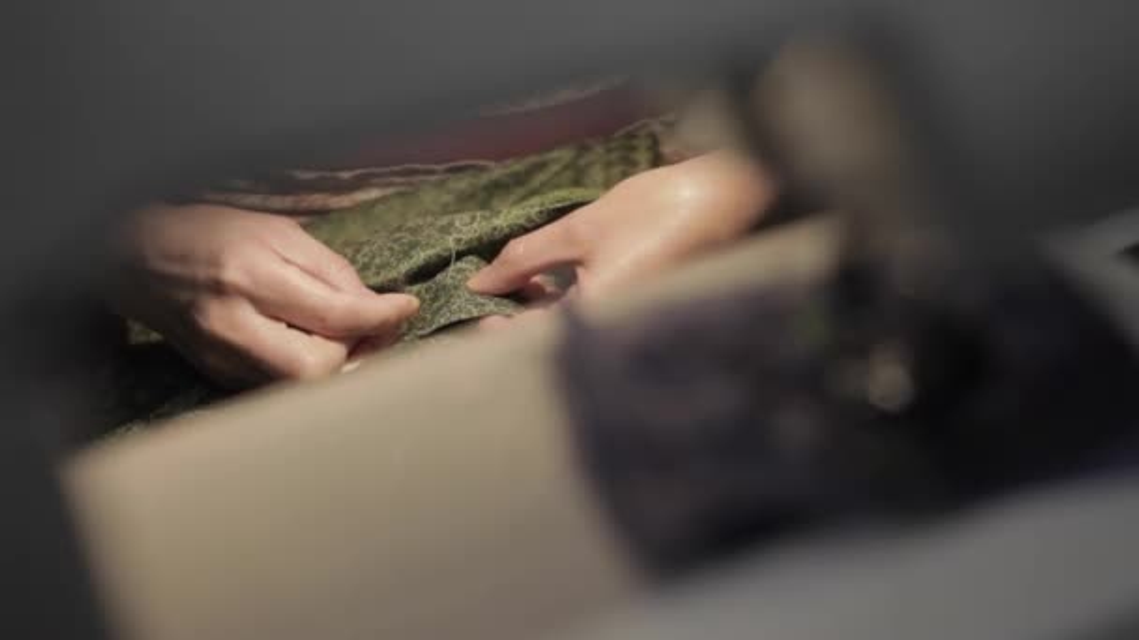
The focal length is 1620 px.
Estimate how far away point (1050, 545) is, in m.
0.732
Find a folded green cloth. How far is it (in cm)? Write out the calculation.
Position in the image: (407, 259)
Edges: (103, 405), (654, 135)
Span in pixels = sqrt((654 - 103)^2 + (405 - 135)^2) = 614 px
Physical span: about 30.0 cm
Depth = focal length * physical span / span in pixels = 1620 * 30.0 / 614 = 79.2 cm
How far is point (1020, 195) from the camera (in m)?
0.844
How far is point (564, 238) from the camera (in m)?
0.785
